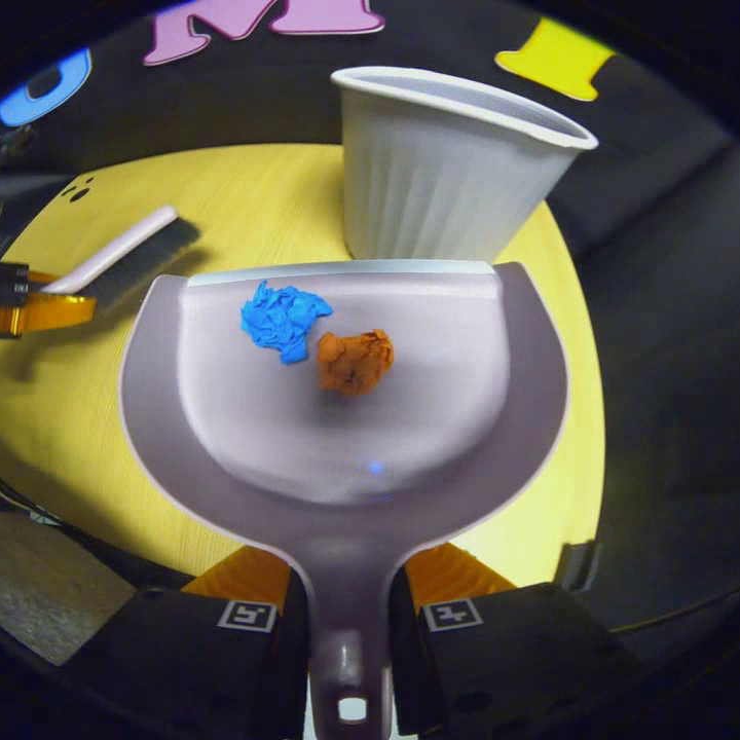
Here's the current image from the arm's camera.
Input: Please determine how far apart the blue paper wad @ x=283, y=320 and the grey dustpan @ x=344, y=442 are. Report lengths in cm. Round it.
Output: ~8 cm.
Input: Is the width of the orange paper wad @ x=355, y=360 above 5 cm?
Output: No.
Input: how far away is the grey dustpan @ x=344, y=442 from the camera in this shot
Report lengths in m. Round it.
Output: ~0.16 m.
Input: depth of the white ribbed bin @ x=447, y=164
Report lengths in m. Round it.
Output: ~0.17 m.
